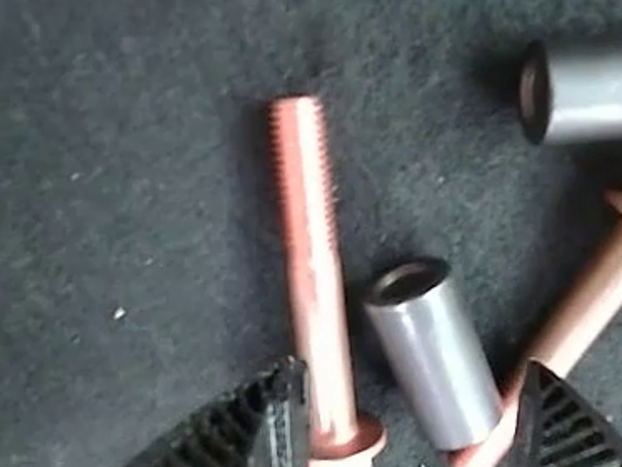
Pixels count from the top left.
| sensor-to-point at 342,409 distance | 17.2 centimeters |
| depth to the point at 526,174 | 17.0 centimeters |
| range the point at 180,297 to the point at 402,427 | 6.6 centimeters |
